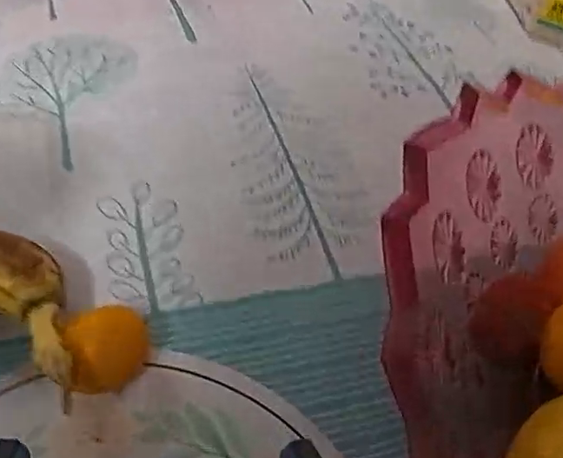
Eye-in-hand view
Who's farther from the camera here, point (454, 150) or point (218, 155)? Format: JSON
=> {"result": "point (218, 155)"}
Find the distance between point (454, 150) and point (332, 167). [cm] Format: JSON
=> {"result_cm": 8.0}
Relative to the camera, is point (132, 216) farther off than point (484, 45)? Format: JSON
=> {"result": false}
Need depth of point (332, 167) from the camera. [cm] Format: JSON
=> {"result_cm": 26.8}
